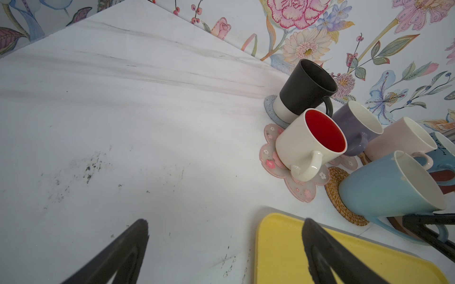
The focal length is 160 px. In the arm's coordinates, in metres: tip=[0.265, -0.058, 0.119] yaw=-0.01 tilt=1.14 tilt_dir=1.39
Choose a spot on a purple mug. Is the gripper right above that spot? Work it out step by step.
Purple mug: at (354, 125)
Going straight down, the gripper lands at: (188, 248)
Offset right in the image ≈ 0.296 m
Offset up in the image ≈ 0.194 m
Image right, in the arm's axes = (cos(yaw), sin(yaw)) = (cos(-0.01), sin(-0.01)) = (1.000, -0.010)
Image up, in the arm's axes = (-sin(yaw), cos(yaw)) = (0.010, 1.000)
Move = offset right · image right + offset up · image up = 0.296 · (1.000, -0.010) + 0.194 · (0.010, 1.000) = (0.298, 0.191) m
New position = tip + move = (0.265, -0.058) + (0.298, 0.191) = (0.563, 0.133) m
Distance to move = √(0.298² + 0.191²) = 0.354 m
Lined up (within 0.02 m)? 0.354 ≥ 0.02, so no
